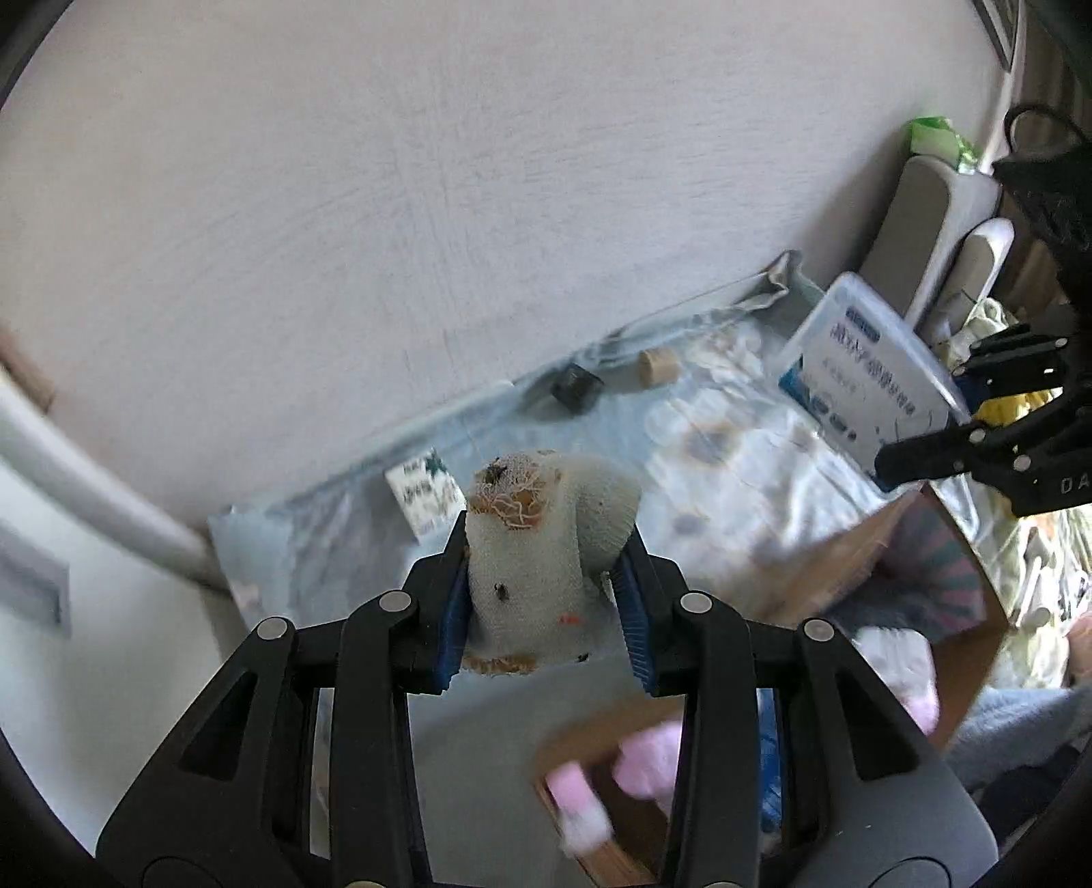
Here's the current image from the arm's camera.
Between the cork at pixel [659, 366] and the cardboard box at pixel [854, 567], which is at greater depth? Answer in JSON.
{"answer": "cork"}
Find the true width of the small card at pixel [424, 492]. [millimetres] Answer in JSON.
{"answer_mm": 51}
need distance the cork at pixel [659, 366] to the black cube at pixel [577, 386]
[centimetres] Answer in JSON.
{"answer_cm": 8.6}
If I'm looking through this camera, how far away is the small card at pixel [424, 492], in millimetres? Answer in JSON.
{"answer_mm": 328}
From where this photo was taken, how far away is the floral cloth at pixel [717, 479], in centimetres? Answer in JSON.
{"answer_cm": 35.2}
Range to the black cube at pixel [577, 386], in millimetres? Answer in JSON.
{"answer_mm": 388}
